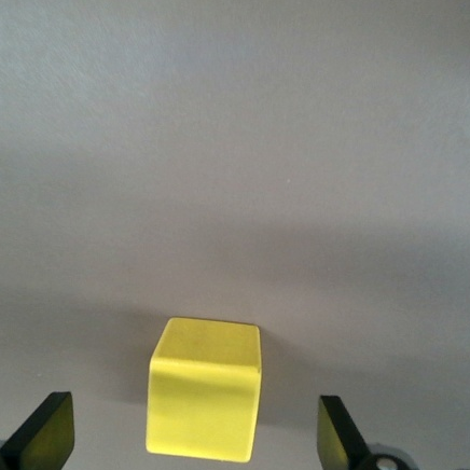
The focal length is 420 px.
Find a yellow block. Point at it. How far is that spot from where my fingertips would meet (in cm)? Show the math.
Where the fingertips would meet: at (199, 405), depth: about 16.4 cm
Yellow block: at (206, 364), depth: about 18.4 cm
Forward = object depth - fingertip depth = 18.4 - 16.4 = 2.0 cm
Right of the fingertips: about 0.2 cm
Down from the fingertips: about -1.1 cm
Straight-line distance = sqrt(forward^2 + right^2 + down^2) = sqrt(2.0^2 + 0.2^2 + (-1.1)^2) = 2.3 cm
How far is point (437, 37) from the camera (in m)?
0.192
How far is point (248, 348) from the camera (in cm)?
20.3
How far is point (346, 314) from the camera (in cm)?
22.6
